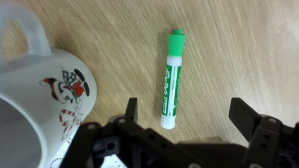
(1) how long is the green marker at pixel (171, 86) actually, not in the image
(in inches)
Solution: 5 in
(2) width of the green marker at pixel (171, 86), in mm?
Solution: 16 mm
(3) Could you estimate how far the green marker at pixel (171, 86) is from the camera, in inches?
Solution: 7 in
